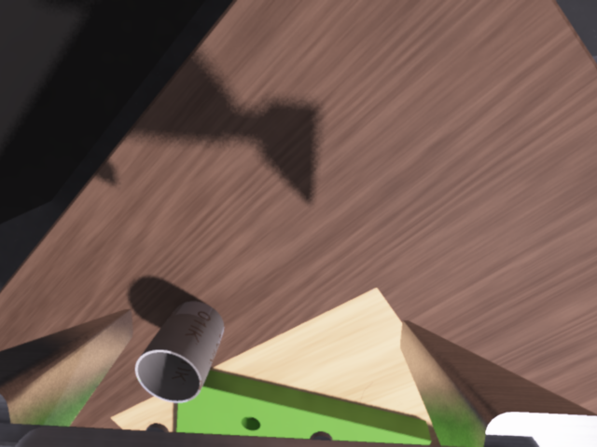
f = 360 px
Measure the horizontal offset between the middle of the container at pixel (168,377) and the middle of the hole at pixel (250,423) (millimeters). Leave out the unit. 83
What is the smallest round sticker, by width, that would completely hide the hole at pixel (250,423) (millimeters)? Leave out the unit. 15
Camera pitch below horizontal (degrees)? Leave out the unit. 66
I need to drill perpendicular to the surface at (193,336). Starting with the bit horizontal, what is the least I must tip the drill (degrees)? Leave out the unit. 1
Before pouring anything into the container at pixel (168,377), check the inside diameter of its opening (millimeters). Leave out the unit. 38
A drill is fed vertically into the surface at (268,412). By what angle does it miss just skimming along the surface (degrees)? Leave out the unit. 90
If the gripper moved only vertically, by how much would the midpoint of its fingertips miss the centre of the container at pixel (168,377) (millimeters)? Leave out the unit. 96
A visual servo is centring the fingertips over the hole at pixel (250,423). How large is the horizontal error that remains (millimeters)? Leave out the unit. 147
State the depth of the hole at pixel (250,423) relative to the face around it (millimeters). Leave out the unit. 9
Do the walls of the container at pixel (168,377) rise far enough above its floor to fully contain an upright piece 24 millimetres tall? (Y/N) Y
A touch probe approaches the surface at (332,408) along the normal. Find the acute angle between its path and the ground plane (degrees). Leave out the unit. 0
